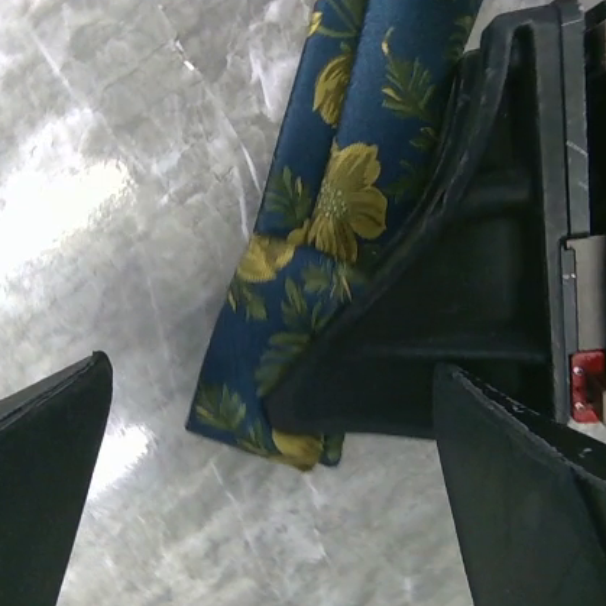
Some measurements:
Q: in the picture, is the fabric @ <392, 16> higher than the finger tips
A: yes
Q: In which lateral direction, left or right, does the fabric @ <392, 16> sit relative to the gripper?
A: right
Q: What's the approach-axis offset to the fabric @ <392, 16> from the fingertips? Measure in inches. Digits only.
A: 3.1
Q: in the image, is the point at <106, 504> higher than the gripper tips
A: no
